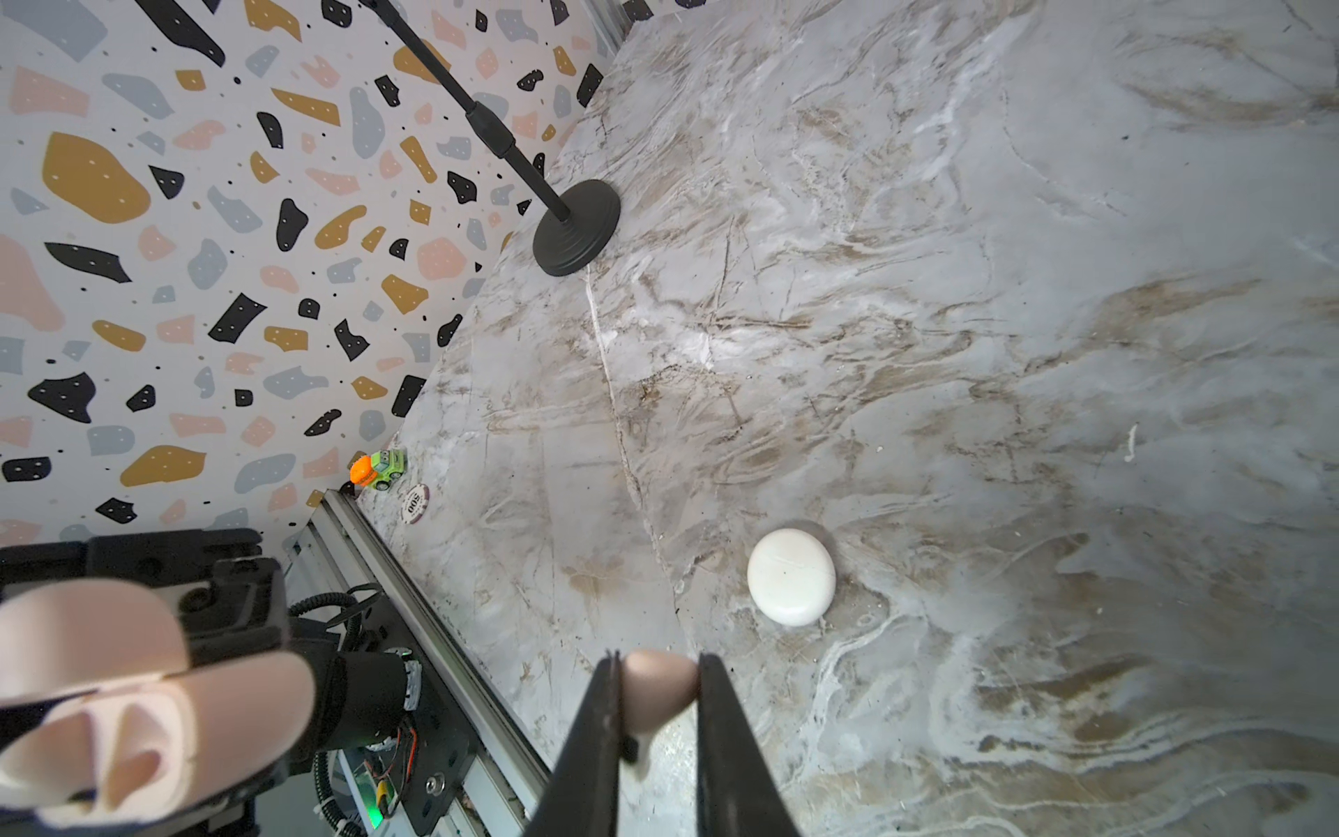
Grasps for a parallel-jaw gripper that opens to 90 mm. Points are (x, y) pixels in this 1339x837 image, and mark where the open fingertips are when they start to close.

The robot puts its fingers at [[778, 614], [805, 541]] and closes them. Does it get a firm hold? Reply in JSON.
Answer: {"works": false, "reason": "too_narrow"}

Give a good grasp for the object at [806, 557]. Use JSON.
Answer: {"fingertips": [[769, 640], [818, 519]]}

